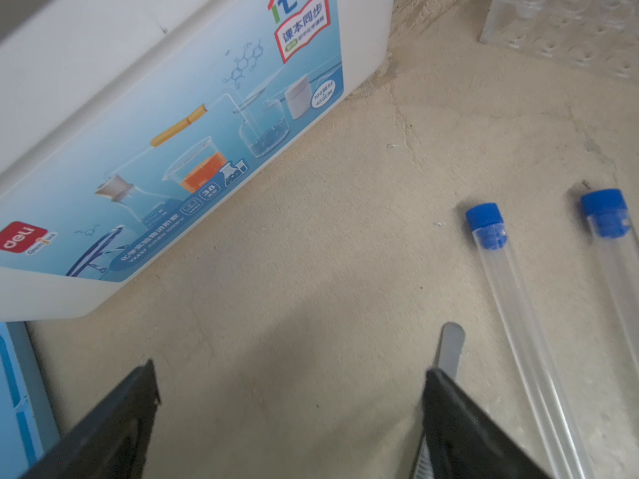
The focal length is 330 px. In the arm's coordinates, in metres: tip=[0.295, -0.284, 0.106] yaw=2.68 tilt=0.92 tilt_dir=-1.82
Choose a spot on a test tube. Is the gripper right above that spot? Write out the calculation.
Test tube: at (571, 471)
Spot straight below the gripper: (330, 375)
Error right in the picture ≈ 0.101 m
Error up in the picture ≈ -0.034 m
Picture right, in the arm's axes = (cos(yaw), sin(yaw)) = (cos(2.68), sin(2.68)) = (-0.895, 0.445)
Picture up, in the arm's axes = (-sin(yaw), cos(yaw)) = (-0.445, -0.895)
Move = error right * picture right + error up * picture up = 0.101 * (-0.895, 0.445) + (-0.034) * (-0.445, -0.895) = (-0.075, 0.075) m
Target = tip + move = (0.295, -0.284) + (-0.075, 0.075) = (0.220, -0.209) m
Length of the move = sqrt((-0.075)^2 + 0.075^2) = 0.106 m
Lined up (within 0.02 m)? 0.106 >= 0.02, so no
